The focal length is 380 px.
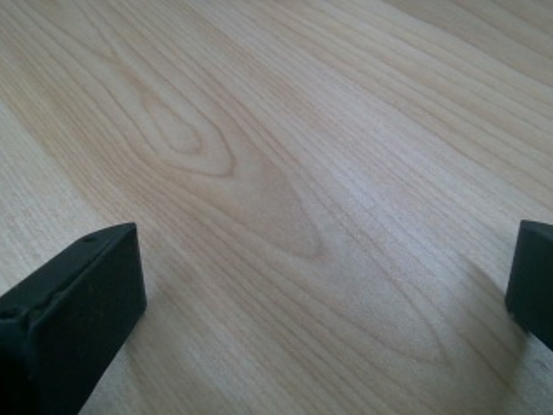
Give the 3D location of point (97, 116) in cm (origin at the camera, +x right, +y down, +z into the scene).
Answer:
(-5.9, -3.0, 12.6)

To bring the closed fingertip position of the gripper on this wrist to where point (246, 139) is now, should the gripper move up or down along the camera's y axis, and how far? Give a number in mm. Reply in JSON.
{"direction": "up", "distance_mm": 28}

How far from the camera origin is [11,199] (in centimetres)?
11.3

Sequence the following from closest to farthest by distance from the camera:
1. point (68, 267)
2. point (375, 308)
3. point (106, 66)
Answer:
point (68, 267)
point (375, 308)
point (106, 66)

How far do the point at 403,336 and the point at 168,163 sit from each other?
8.3cm

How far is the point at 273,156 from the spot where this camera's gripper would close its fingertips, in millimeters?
26

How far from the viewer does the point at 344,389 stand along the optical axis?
8.7 cm

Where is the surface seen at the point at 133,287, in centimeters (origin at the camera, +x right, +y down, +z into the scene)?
(-3.0, 1.7, 8.0)

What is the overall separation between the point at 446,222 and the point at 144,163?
9.2cm

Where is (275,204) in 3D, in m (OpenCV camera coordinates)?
(0.000, -0.001, 0.109)

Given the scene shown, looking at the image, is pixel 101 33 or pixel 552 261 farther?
pixel 101 33

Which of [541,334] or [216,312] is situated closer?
[541,334]

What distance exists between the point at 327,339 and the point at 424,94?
88mm

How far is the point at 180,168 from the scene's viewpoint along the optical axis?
116mm

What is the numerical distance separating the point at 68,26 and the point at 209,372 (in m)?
0.140

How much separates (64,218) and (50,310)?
6.1 cm

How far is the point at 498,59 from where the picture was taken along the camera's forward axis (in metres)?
0.132

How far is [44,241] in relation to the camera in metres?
0.106

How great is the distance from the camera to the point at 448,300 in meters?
0.095

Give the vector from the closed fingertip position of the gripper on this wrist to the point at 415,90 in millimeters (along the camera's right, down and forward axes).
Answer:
(35, -46, 15)

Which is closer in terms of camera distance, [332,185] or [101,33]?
[332,185]

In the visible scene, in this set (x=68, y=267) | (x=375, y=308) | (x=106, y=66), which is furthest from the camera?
(x=106, y=66)

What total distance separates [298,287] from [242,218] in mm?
25

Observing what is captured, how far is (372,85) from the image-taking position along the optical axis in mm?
129

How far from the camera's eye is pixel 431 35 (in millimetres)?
139

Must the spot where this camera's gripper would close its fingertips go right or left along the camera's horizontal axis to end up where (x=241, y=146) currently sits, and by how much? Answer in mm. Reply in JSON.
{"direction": "left", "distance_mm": 23}

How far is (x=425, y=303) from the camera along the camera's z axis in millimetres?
95
